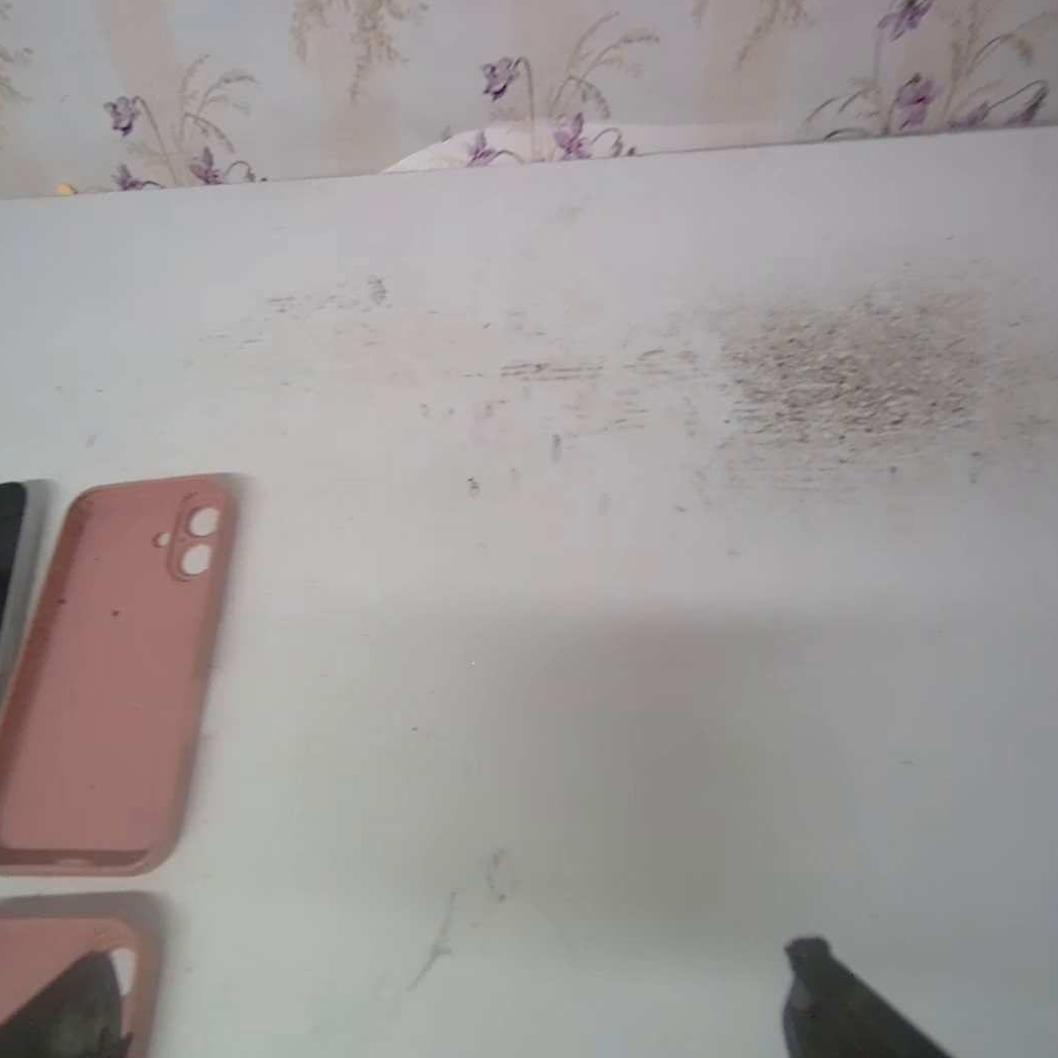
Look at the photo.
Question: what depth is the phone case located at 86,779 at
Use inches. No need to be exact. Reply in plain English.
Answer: The phone case located at 86,779 is at a depth of 10 in.

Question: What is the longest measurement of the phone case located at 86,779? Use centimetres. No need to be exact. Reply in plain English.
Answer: The longest visible dimension of the phone case located at 86,779 is 15 cm.

